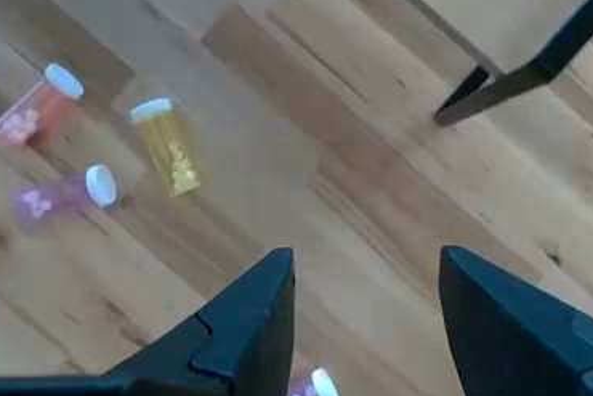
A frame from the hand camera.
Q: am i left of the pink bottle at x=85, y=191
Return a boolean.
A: false
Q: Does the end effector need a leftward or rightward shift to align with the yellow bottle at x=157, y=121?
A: left
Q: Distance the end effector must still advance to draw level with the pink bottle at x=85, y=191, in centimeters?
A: approximately 23.6cm
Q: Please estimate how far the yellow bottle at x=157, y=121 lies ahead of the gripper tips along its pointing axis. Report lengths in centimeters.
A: approximately 25.4cm
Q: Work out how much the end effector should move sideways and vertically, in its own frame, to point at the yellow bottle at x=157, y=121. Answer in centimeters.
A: left by 12.8cm / down by 3.3cm
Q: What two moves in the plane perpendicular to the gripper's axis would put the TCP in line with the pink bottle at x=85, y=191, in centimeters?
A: left by 17.8cm / down by 7.9cm
